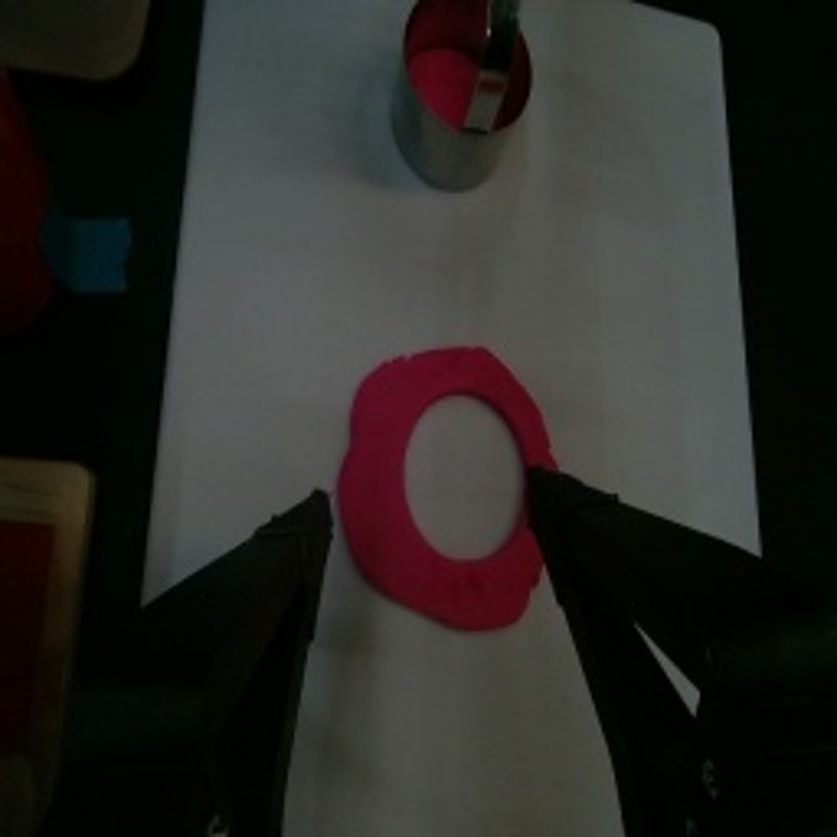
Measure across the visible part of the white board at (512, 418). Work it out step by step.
Actual span ≈ 30.5 cm
Edge pixels: (161, 418), (750, 418)
Span in pixels = 750 − 161 = 589 px
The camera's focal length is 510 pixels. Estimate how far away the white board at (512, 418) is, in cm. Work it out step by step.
Distance from the camera = focal length × actual span ÷ span in pixels = 510 × 30.5 ÷ 589 = 26.4 cm
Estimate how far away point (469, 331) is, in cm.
25.6
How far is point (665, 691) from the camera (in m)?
0.107
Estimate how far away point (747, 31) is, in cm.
33.7
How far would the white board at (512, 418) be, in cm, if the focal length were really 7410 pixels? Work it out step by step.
Distance from the camera = focal length × actual span ÷ span in pixels = 7410 × 30.5 ÷ 589 = 383.7 cm
